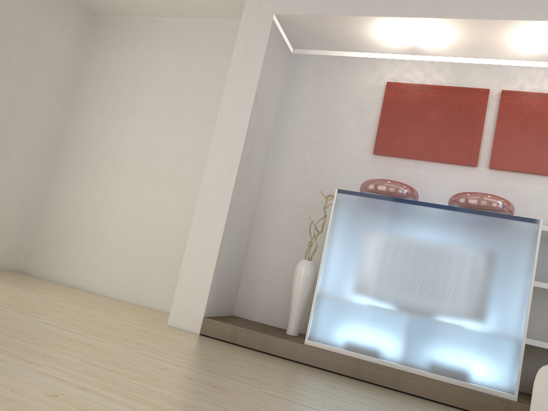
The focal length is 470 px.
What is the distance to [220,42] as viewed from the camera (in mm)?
5801

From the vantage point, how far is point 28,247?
20.0ft

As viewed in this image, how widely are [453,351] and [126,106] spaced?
470 centimetres

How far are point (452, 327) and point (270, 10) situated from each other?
3.45 meters

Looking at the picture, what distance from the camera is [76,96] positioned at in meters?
6.34

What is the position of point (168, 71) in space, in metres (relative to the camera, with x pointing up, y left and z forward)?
(1.68, 1.33, 5.96)

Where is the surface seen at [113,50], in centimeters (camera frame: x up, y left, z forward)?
(205, 213, 629)

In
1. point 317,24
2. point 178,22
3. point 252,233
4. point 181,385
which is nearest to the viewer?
point 181,385

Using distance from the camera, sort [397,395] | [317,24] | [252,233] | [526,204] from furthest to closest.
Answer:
1. [252,233]
2. [317,24]
3. [526,204]
4. [397,395]

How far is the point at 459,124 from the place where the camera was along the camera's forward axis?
15.4 feet

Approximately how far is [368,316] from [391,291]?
283 mm

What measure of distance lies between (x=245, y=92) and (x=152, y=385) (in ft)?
9.99

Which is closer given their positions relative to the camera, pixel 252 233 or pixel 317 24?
pixel 317 24

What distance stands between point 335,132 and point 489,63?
5.46ft

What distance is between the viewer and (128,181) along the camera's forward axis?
5822 millimetres

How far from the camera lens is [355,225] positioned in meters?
4.16

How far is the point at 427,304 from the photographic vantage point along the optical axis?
3.86 meters

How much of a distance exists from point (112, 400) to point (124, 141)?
4.31m

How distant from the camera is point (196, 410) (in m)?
2.28

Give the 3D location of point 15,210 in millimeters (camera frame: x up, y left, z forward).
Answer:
(-56, 3202, 5884)

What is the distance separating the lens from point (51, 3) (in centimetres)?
589

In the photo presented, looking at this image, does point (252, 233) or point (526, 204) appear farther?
point (252, 233)

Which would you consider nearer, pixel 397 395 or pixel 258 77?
pixel 397 395
